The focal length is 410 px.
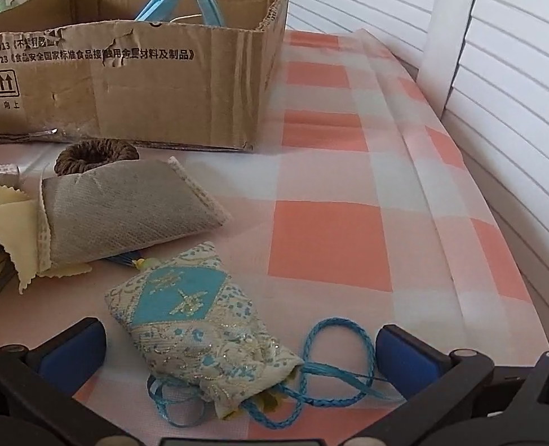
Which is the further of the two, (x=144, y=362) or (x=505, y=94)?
(x=505, y=94)

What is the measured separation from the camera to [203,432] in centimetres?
12.2

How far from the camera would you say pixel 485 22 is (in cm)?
31.6

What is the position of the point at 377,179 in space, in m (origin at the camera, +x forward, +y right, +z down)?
(0.244, 0.061, -0.025)

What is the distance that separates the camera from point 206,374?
0.416 feet

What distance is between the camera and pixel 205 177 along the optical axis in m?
0.233

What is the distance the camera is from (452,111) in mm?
384

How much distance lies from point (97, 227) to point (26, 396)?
0.114 metres

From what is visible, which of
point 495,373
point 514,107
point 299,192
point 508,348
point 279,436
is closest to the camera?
point 495,373

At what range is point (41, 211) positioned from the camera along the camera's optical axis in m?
0.168

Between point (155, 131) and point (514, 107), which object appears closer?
point (155, 131)

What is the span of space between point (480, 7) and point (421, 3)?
13.3 cm

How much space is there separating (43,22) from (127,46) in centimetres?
24.8

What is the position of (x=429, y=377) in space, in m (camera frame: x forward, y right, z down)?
(0.098, 0.041, 0.039)

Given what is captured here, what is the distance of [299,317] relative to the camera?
6.44 inches

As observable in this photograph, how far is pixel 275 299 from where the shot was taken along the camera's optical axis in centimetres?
16.9

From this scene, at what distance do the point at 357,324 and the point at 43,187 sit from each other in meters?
0.156

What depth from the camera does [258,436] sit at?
124 millimetres

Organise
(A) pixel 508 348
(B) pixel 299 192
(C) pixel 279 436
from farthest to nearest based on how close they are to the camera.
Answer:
1. (B) pixel 299 192
2. (A) pixel 508 348
3. (C) pixel 279 436

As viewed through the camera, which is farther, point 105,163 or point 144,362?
point 105,163

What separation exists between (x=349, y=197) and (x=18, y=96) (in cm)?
21.5

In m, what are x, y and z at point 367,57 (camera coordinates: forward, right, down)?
(0.433, 0.104, -0.182)
